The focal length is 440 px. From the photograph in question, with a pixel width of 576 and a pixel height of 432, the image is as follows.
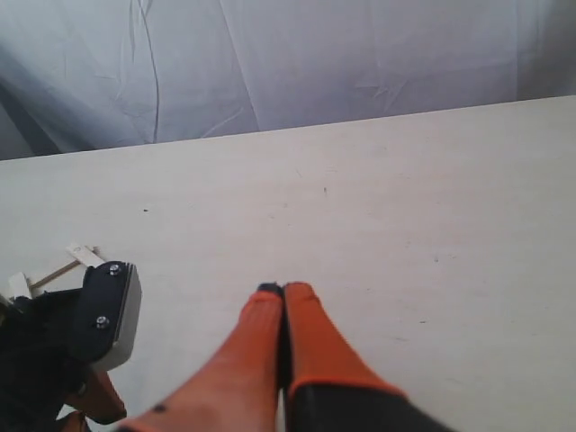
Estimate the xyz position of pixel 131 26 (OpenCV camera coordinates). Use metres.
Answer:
(-0.272, -0.300, 0.784)

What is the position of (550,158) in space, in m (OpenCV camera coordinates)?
(0.333, -0.049, 0.566)

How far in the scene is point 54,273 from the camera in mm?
573

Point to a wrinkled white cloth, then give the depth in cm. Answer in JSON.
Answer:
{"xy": [360, 54], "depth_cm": 76.0}

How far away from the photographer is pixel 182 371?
1.413ft

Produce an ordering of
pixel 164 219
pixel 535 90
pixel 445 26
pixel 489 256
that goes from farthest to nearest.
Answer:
pixel 535 90, pixel 445 26, pixel 164 219, pixel 489 256

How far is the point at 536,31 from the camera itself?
2.292ft

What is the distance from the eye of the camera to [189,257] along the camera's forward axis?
55.4 centimetres

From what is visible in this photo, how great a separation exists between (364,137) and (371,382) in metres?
0.643

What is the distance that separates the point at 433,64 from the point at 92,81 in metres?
0.637

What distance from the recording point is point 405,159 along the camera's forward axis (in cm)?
62.7

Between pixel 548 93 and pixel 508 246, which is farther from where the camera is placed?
pixel 548 93

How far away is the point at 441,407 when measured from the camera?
1.172 ft

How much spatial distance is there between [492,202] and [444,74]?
32.3cm

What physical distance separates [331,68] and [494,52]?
0.869 ft

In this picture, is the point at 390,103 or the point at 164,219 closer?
the point at 164,219

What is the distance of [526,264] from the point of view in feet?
1.468

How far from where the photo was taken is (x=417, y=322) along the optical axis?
420 millimetres
